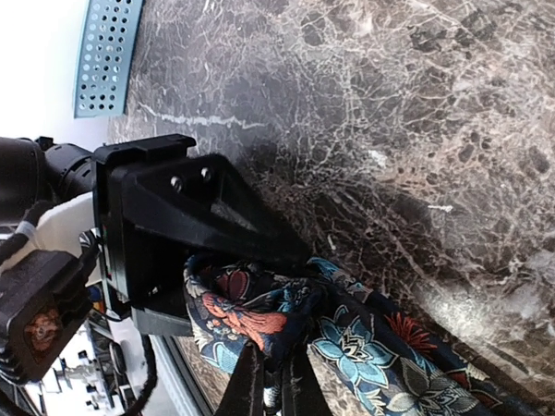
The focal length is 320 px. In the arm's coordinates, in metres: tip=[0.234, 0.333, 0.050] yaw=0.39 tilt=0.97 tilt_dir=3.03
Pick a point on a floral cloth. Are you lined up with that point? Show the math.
Floral cloth: at (397, 367)
Where the gripper would land if lowered vertically: (315, 337)
Offset right in the image ≈ 0.031 m
Offset up in the image ≈ -0.004 m
Image right, in the arm's axes = (cos(yaw), sin(yaw)) = (cos(0.39), sin(0.39)) = (0.925, 0.380)
Image up, in the arm's axes = (-sin(yaw), cos(yaw)) = (-0.380, 0.925)
Move = offset right × image right + offset up × image up = 0.031 × (0.925, 0.380) + (-0.004) × (-0.380, 0.925) = (0.030, 0.008) m
Goal = tip + move = (0.234, 0.333) + (0.030, 0.008) = (0.264, 0.341) m
Distance to move = √(0.030² + 0.008²) = 0.031 m
Lined up (within 0.02 m)? 0.031 ≥ 0.02, so no
